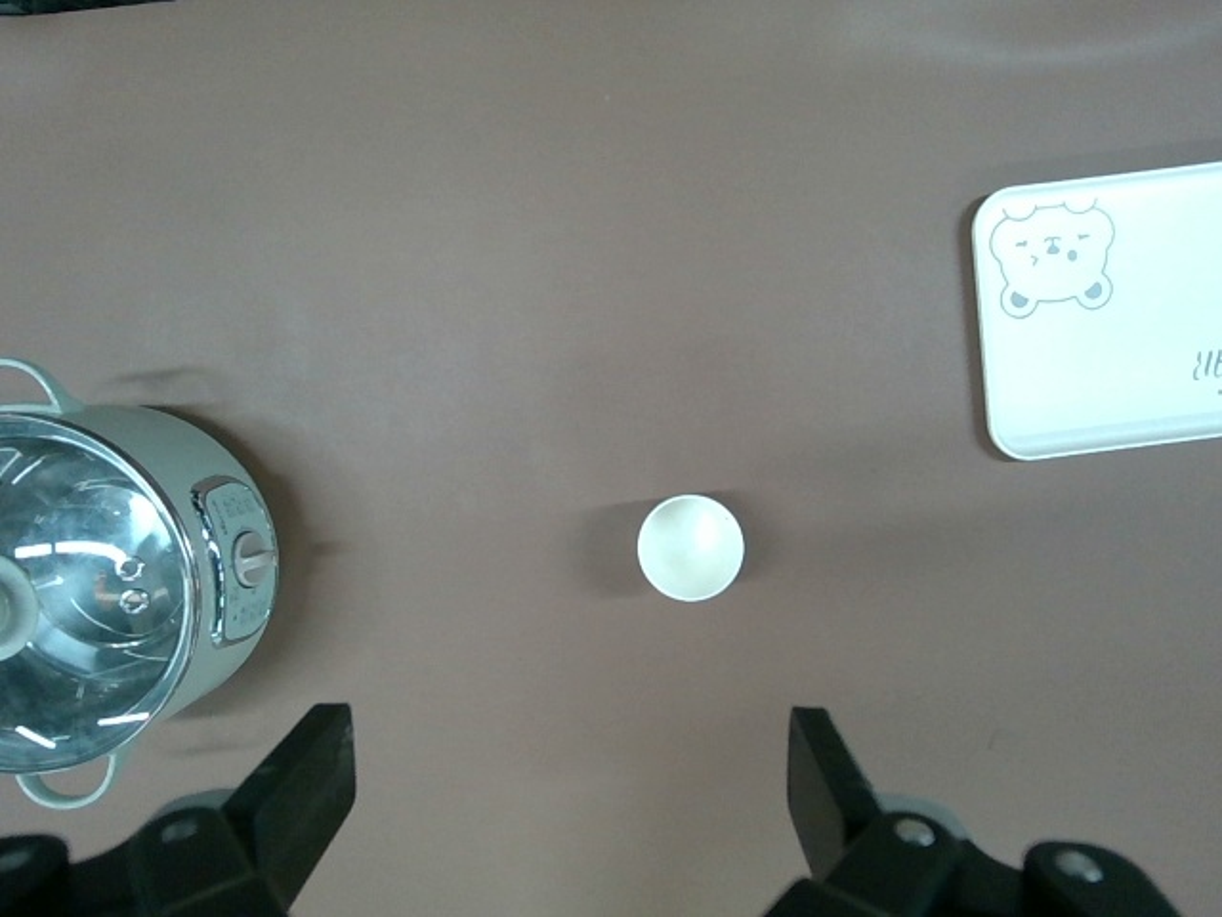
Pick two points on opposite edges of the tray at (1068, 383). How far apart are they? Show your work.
Real size ~ 22.3 cm
Edge pixels: (1093, 178), (1116, 450)
Size in the image = sqrt((1116 - 1093)**2 + (450 - 178)**2) = 273 px
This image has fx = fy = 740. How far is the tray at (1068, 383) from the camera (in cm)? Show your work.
Distance from the camera = focal length * real size / size in the image = 740 * 22.3 / 273 = 60.4 cm
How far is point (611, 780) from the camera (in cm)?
63.4
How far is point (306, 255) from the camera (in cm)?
60.0
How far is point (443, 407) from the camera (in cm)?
61.0
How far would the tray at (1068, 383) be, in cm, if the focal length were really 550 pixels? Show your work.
Distance from the camera = focal length * real size / size in the image = 550 * 22.3 / 273 = 44.9 cm
